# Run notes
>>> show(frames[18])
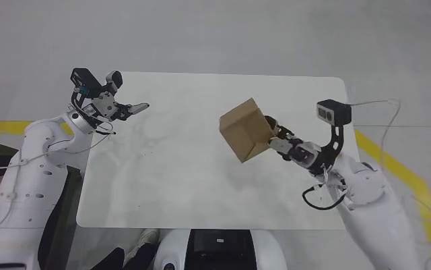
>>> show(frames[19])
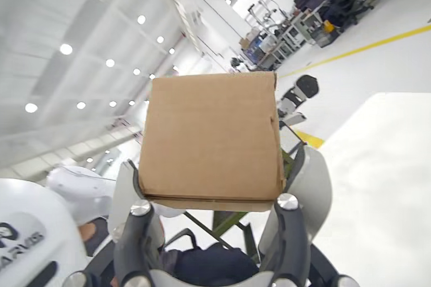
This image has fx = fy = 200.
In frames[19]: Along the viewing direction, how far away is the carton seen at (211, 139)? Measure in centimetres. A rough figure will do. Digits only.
11
